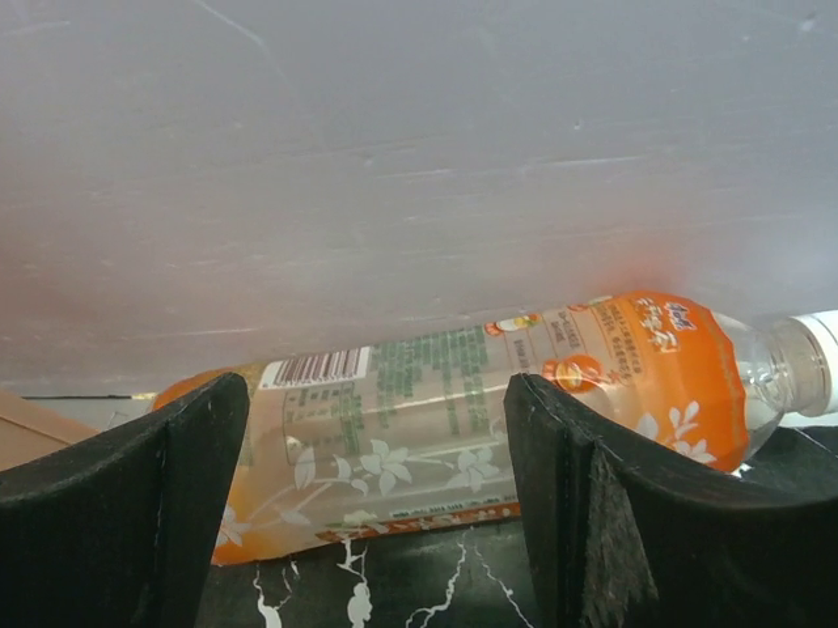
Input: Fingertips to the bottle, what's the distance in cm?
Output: It measures 2.3 cm.
